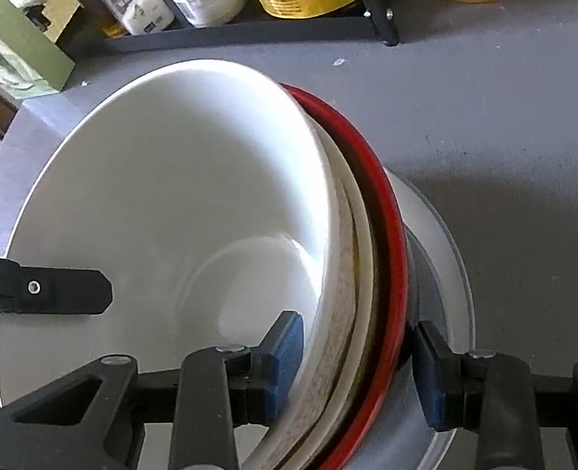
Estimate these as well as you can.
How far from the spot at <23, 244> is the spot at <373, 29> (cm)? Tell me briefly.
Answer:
Roughly 25.4 centimetres in a straight line.
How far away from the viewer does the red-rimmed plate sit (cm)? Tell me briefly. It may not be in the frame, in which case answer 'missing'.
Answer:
Approximately 12.8 centimetres.
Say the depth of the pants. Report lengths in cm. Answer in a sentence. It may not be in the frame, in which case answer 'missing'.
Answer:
missing
